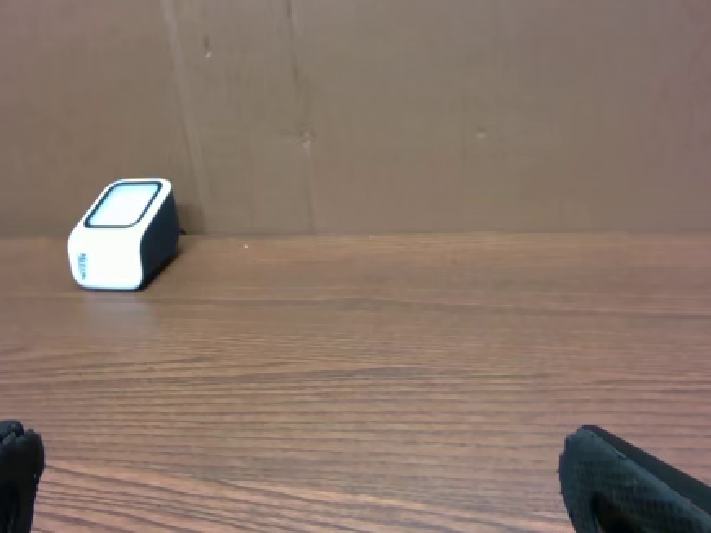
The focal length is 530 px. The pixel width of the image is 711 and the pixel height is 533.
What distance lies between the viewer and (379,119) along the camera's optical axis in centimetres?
58.3

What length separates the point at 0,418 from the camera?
1.255ft

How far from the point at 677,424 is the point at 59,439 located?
41.1cm

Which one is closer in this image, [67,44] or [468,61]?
[468,61]

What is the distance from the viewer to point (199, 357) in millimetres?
437

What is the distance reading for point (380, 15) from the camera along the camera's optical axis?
53.3 cm

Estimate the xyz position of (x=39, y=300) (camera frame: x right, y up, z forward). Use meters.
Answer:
(-0.342, -0.037, 0.546)

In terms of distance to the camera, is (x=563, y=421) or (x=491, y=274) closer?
(x=563, y=421)

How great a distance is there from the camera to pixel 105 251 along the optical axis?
534 millimetres

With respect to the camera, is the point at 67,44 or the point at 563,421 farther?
the point at 67,44

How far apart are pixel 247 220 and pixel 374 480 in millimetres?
422

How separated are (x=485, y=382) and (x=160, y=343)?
0.276 metres

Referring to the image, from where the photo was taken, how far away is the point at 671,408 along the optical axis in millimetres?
358

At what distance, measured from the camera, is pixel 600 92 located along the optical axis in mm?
538

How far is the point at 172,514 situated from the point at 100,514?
4.4 centimetres

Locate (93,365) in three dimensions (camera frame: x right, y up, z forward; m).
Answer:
(-0.224, -0.085, 0.436)

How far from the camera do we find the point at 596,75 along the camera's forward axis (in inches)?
20.92

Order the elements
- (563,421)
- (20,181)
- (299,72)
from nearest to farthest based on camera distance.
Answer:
(563,421)
(299,72)
(20,181)

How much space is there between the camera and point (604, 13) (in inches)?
19.92

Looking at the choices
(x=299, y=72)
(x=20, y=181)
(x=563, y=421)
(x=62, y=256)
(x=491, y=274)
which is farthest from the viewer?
(x=20, y=181)

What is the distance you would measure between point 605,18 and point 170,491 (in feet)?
1.775

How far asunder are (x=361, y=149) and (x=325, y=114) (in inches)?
2.19

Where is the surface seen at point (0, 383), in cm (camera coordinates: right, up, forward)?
(-29.8, -9.9, 42.0)
